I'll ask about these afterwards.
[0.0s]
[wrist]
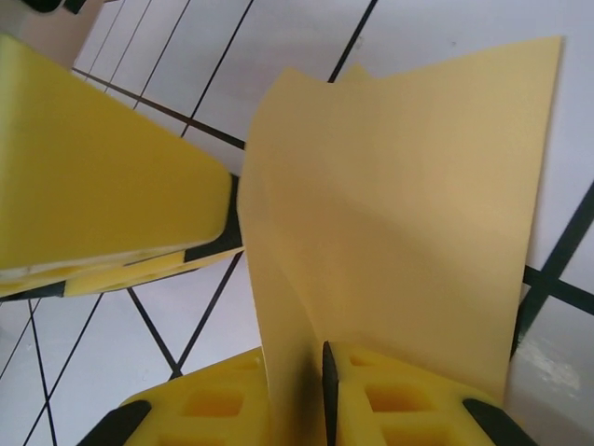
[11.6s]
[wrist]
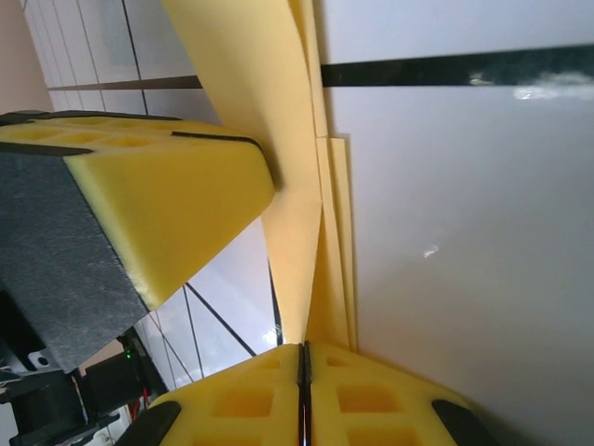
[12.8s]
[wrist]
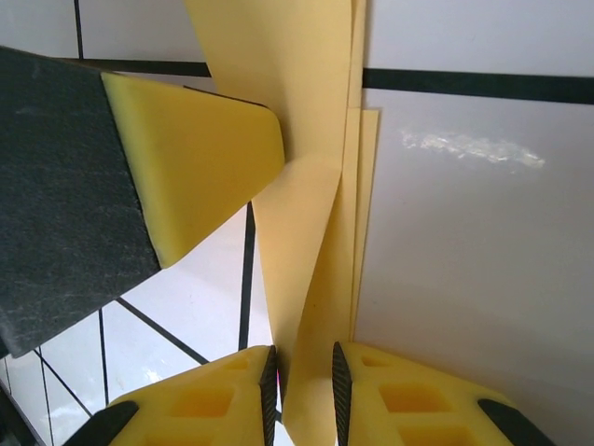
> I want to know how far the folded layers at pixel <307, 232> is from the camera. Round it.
9 cm.
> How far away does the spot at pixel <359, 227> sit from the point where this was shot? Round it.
9 cm.
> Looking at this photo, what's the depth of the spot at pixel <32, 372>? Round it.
29 cm.
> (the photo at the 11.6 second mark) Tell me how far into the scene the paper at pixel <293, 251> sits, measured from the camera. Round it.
9 cm.
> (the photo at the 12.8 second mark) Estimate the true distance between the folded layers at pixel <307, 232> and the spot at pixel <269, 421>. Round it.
5 cm.
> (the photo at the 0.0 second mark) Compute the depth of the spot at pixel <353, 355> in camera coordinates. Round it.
8 cm.
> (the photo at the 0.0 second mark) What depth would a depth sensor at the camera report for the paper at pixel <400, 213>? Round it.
11 cm.
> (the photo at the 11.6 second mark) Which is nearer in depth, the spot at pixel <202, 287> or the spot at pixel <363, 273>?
The spot at pixel <363, 273>.
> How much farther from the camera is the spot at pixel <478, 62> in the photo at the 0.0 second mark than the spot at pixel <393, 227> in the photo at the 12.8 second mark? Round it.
3 cm.
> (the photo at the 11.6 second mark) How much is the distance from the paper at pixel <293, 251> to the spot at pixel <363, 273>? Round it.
2 cm.
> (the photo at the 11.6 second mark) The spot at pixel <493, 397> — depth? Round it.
6 cm.
